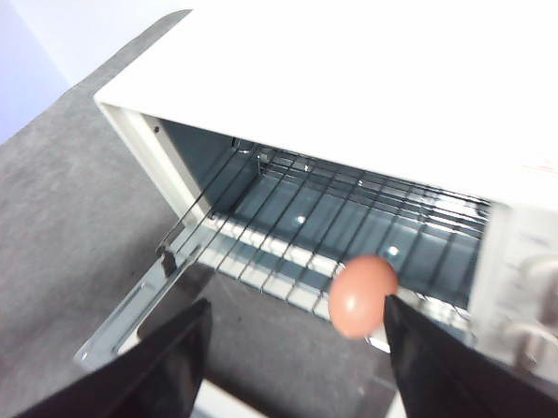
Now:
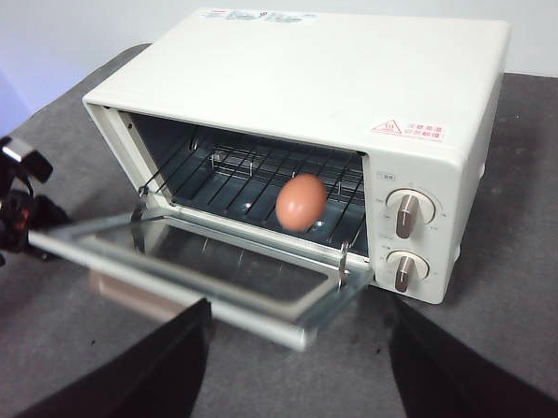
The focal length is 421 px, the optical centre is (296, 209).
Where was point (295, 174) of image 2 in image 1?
[360, 183]
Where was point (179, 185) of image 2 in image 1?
[219, 195]
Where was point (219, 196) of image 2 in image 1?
[266, 207]
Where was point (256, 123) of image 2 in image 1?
[328, 146]
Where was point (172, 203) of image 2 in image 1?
[210, 219]
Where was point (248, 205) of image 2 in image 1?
[301, 219]
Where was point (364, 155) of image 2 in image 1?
[505, 208]
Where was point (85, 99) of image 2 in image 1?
[98, 98]
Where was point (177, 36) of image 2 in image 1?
[217, 10]
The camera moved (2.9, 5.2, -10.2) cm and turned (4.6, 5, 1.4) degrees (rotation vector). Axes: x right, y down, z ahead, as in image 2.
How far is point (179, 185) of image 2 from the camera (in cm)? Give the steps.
Same point in image 1: (219, 195)
Lens distortion: small
Corrected for the turn = (219, 195) rotated by (-4.6, -5, -1.4) degrees = (180, 231)
Disparity in y = 231 - 185 = 46 px
Pixels from centre = 231 - 209 = 22 px
Depth = (focal length × move down - pixels from centre × move ahead) / disparity = (421 × 5.2 - 22 × (-10.2)) / 46 = (2189.2 - (-224.4)) / 46 = 2413.6 / 46 = 52.5 cm
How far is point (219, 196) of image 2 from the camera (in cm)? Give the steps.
Same point in image 1: (266, 207)
Lens distortion: small
Corrected for the turn = (266, 207) rotated by (-4.6, -5, -1.4) degrees = (229, 242)
Disparity in y = 242 - 196 = 46 px
Pixels from centre = 242 - 209 = 33 px
Depth = (focal length × move down - pixels from centre × move ahead) / disparity = (421 × 5.2 - 33 × (-10.2)) / 46 = (2189.2 - (-336.6)) / 46 = 2525.8 / 46 = 54.9 cm
